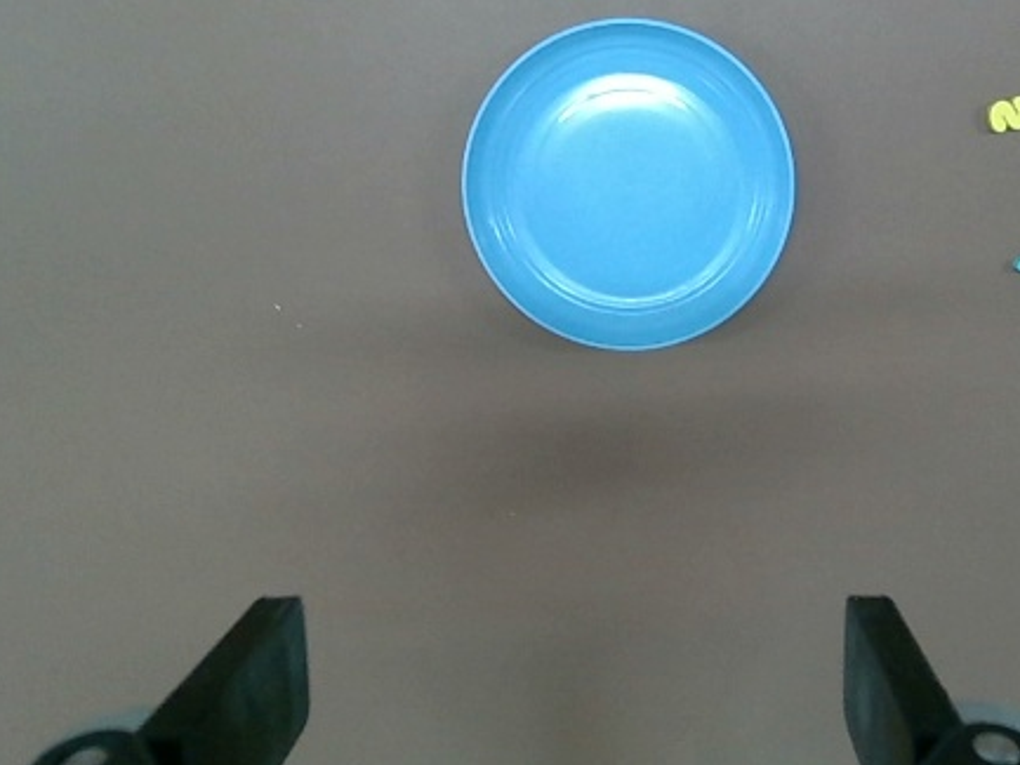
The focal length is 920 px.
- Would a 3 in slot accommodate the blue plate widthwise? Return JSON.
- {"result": false}
